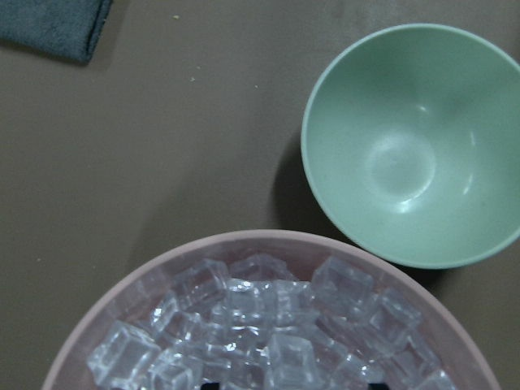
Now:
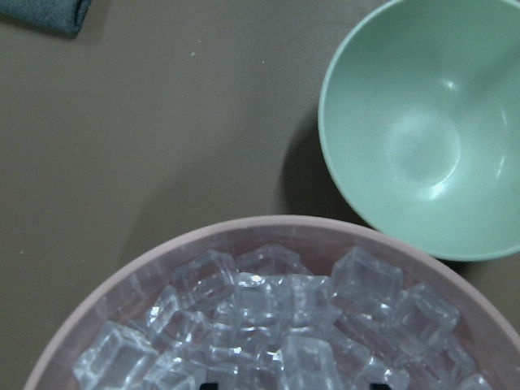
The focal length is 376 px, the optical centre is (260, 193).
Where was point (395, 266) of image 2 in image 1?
[366, 274]
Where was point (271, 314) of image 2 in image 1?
[259, 315]
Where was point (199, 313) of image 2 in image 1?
[197, 314]
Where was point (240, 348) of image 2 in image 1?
[233, 346]
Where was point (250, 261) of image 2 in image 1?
[242, 268]
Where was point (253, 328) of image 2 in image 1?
[243, 327]
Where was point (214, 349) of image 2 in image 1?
[209, 346]
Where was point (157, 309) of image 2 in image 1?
[159, 310]
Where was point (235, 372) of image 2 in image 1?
[228, 366]
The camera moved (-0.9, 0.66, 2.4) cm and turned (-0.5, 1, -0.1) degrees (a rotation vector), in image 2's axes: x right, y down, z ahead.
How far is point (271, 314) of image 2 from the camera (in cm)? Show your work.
In image 1: (259, 315)
Lens distortion: small
Corrected for the turn = (259, 315) rotated by (0.5, -1, 0.1) degrees = (252, 311)
Parallax in x = 252 − 271 = -19 px
Pixels from centre = 252 − 260 = -8 px
Depth = (focal length × move right − pixels from centre × move ahead) / parallax = (376 × (-0.9) − (-8) × 2.4) / (-19) = (-338.4 − (-19.2)) / (-19) = -319.2 / (-19) = 16.8 cm
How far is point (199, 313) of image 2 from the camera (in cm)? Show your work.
In image 1: (197, 314)
Lens distortion: small
Corrected for the turn = (197, 314) rotated by (0.5, -1, 0.1) degrees = (190, 311)
Parallax in x = 190 − 199 = -9 px, too small to triangulate
Depth ≈ 16.4 cm
